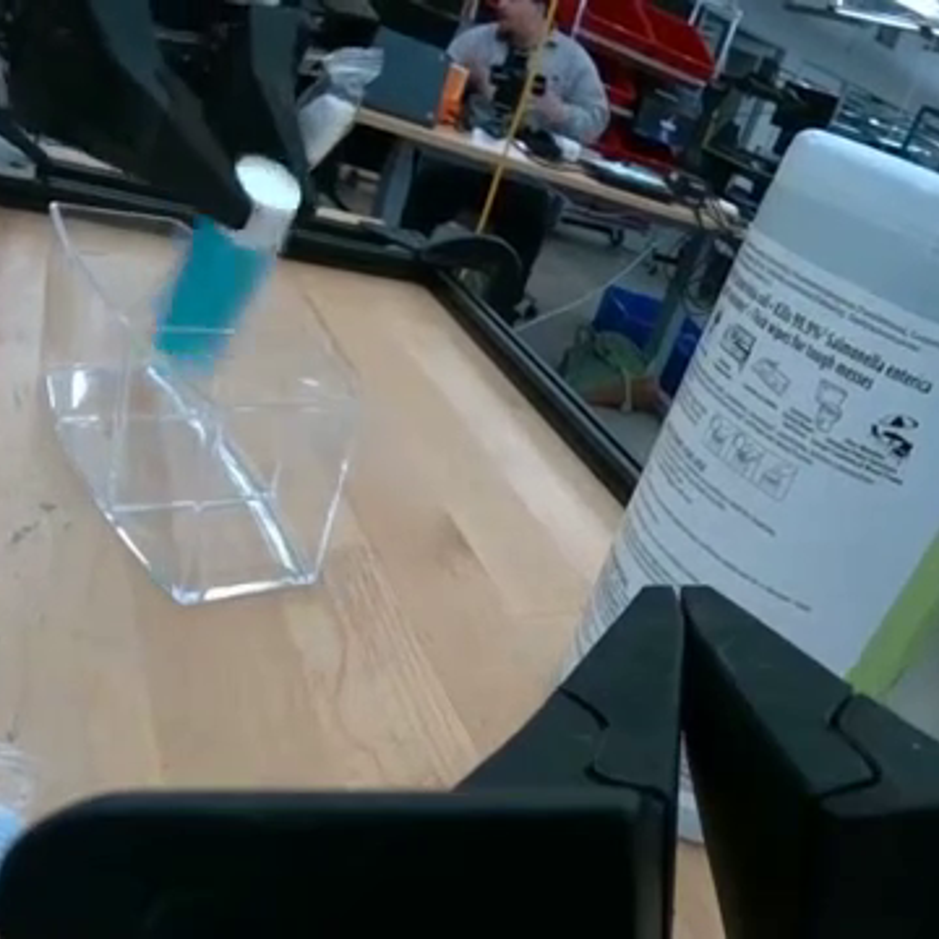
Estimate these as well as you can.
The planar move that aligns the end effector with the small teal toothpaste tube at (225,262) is 0.135 metres to the left and 0.023 metres up.
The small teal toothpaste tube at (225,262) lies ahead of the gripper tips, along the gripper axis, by 0.194 metres.
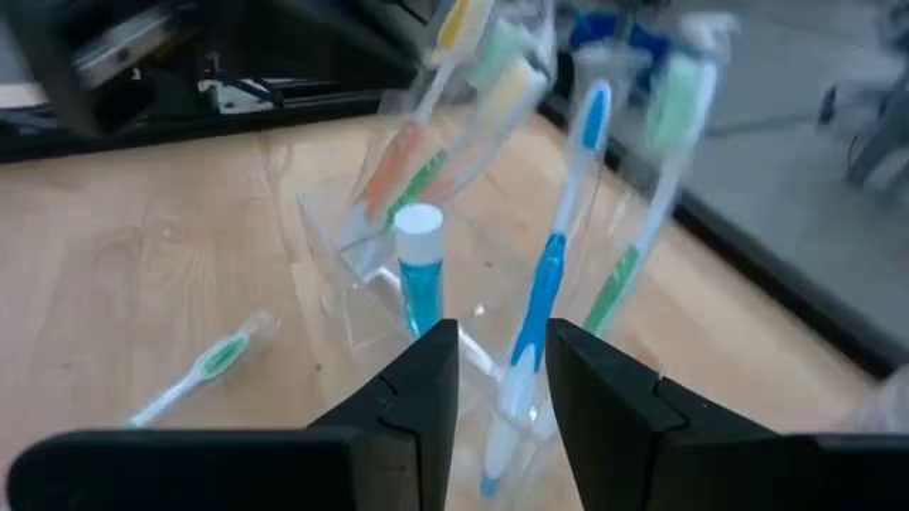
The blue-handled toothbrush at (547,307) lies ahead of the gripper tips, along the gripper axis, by 0.078 metres.
